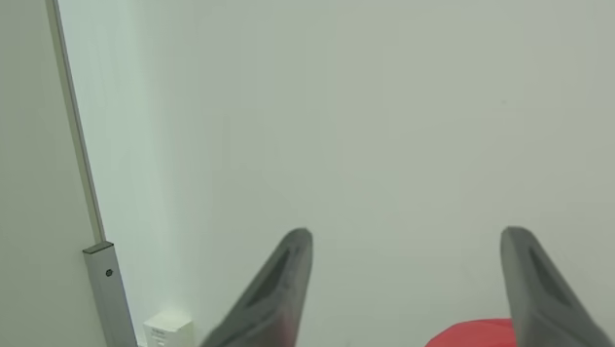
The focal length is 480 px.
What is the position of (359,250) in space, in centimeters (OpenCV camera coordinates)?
(8.4, 12.1, 73.9)

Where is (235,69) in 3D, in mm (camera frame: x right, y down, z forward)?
(-109, -165, 823)

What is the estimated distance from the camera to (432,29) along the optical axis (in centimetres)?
62.5

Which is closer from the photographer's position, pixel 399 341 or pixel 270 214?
pixel 399 341

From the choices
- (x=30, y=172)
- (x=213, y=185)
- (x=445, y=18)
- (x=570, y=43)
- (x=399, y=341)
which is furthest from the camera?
(x=213, y=185)

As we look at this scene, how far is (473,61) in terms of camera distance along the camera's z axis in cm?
59.9

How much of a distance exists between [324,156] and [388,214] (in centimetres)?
13.7

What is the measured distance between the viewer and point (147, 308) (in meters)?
1.075

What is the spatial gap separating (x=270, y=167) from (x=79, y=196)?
1.040 feet

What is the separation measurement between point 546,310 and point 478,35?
581mm

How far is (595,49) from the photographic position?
51.4 cm

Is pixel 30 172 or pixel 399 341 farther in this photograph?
pixel 30 172

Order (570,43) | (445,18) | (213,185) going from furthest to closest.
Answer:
(213,185), (445,18), (570,43)

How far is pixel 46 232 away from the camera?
0.807 metres

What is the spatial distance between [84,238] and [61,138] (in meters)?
0.164

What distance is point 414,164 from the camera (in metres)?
0.665

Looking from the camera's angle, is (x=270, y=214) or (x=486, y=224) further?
(x=270, y=214)

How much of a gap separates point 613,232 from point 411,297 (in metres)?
0.307

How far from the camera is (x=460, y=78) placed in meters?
0.611

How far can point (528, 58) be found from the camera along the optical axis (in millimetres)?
560

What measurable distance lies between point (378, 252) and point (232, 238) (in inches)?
11.72

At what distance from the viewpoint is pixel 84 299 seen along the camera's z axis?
855 mm

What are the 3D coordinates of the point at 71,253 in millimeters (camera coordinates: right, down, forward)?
(-378, 134, 838)
